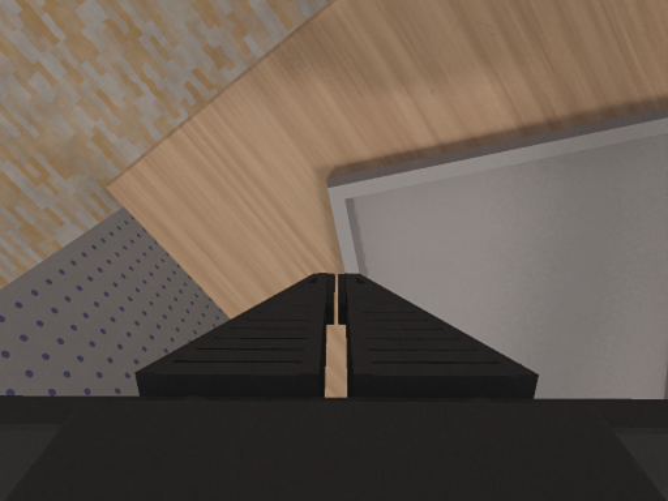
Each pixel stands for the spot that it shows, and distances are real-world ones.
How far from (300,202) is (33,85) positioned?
1.116 metres

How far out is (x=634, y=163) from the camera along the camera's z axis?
24.9cm

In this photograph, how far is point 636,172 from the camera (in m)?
0.251

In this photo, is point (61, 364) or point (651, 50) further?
point (61, 364)

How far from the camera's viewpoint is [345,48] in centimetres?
22.4

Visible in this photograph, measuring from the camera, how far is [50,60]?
1.027 metres

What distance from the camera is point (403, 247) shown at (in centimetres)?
26.2

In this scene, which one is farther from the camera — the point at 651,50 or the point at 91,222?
the point at 91,222

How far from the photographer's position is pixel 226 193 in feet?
0.819

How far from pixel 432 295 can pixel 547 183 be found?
0.305 feet

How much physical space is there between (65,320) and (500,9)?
0.663 metres

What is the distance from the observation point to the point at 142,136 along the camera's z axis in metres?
1.097

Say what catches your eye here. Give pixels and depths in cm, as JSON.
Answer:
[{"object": "tray", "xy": [531, 249], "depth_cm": 26.6}]

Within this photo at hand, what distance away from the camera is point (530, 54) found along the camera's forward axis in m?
0.228

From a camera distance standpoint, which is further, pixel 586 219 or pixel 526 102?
pixel 586 219

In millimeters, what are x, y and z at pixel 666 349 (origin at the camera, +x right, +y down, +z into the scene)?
(225, 67, 297)

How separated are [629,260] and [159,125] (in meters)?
1.071

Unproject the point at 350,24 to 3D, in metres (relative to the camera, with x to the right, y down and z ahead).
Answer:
(0.008, -0.114, 0.220)
